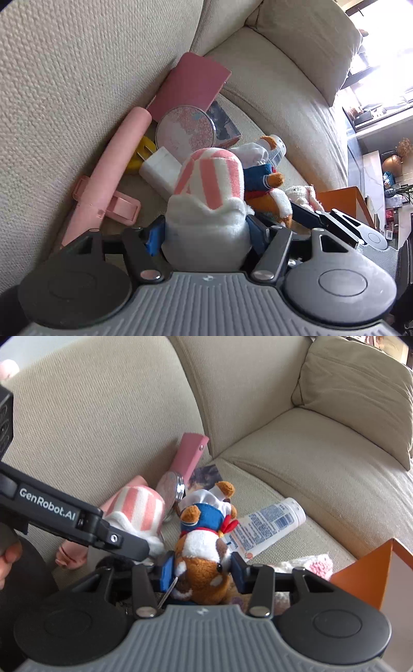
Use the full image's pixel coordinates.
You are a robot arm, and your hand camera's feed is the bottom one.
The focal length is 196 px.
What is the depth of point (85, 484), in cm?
24.9
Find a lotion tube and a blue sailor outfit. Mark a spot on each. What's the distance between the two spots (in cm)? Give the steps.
Lotion tube: pixel (266, 525), depth ≈ 23.5 cm
Blue sailor outfit: pixel (210, 516), depth ≈ 15.6 cm
Gap across the image ≈ 7.4 cm
Depth gap = 23.5 − 15.6 = 7.9 cm
Straight-line distance = √(gap across the image² + depth gap²) = √(7.4² + 7.9²) = 10.8 cm
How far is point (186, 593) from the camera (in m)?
0.13
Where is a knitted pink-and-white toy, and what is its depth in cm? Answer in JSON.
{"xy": [312, 563], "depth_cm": 16.1}
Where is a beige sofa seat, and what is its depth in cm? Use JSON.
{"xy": [297, 445], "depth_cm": 35.9}
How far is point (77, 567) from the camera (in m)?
0.24
